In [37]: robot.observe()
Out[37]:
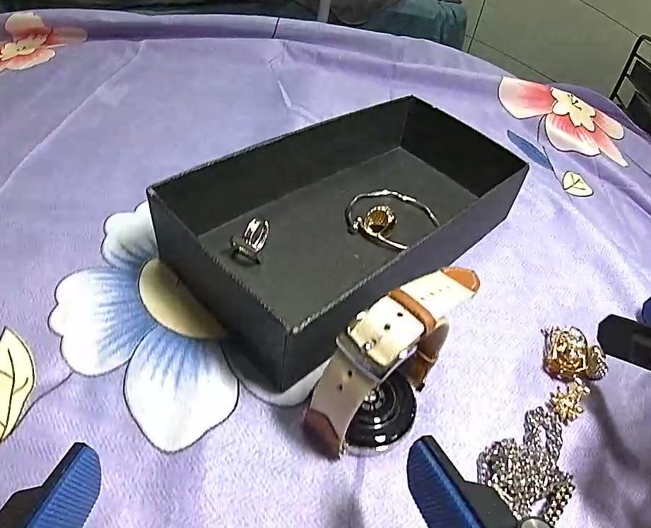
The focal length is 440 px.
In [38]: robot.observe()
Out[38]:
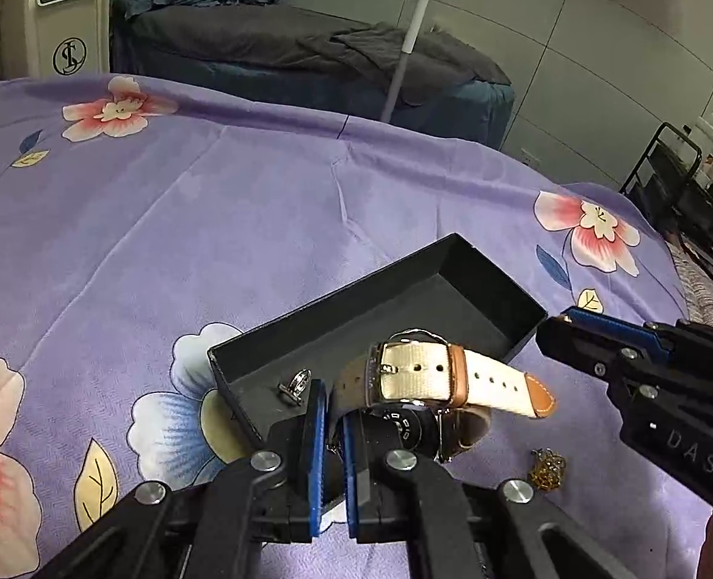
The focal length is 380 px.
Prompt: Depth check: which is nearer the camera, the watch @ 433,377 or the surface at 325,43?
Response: The watch @ 433,377 is closer to the camera.

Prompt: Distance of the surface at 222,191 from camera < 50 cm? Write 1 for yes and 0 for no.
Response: 1

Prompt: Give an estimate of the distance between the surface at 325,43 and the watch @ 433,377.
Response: About 87.9 cm, straight-line.

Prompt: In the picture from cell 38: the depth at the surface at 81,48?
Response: About 80.4 cm from the camera.

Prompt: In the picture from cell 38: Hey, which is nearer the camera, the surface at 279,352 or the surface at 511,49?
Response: It's the surface at 279,352.

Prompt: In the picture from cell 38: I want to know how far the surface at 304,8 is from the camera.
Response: It's roughly 140.1 cm from the lens.

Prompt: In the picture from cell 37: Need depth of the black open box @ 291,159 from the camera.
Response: The depth is 23.1 cm.

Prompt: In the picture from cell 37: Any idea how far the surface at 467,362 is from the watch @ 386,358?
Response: Looks like 8.1 cm.

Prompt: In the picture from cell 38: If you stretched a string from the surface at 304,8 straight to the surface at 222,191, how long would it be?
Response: roughly 165.7 cm

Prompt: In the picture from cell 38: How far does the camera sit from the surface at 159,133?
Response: I'd estimate 36.5 cm.

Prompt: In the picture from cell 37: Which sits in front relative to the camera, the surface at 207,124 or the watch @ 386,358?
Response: The watch @ 386,358, it seems.

